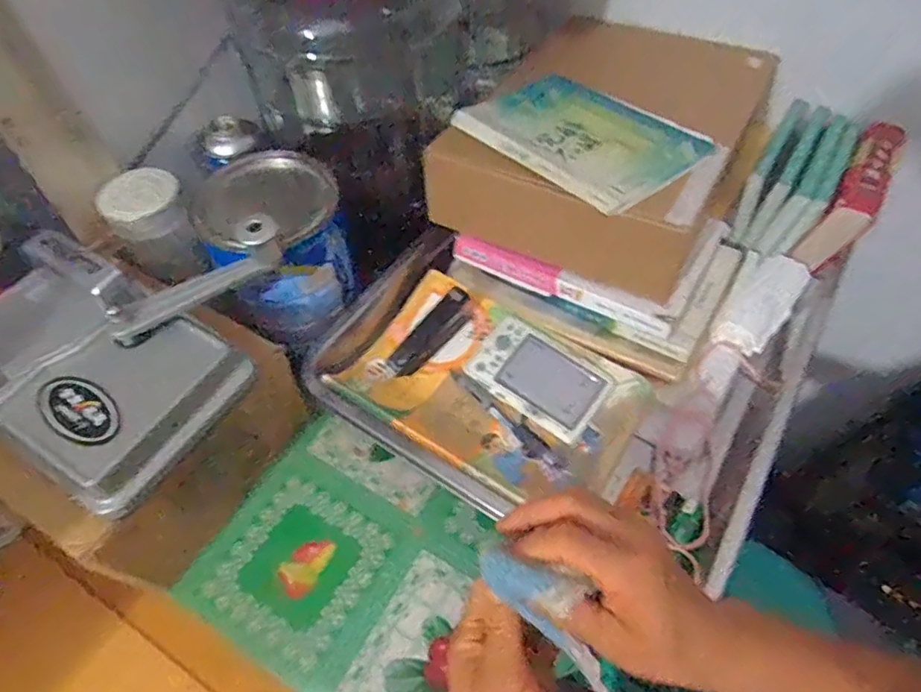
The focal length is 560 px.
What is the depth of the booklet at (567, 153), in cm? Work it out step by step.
Endpoints: (450, 120), (715, 150)
Physical size ≈ 25.7 cm
Size in pixels = √((715 − 450)² + (150 − 120)²) = 267 px
Distance from the camera = focal length × physical size / size in pixels = 560 × 25.7 / 267 = 53.9 cm
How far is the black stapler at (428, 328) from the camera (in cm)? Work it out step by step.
Endpoints: (392, 372), (469, 295)
Physical size ≈ 10.7 cm
Size in pixels = √((469 − 392)² + (372 − 295)²) = 109 px
Distance from the camera = focal length × physical size / size in pixels = 560 × 10.7 / 109 = 55.0 cm
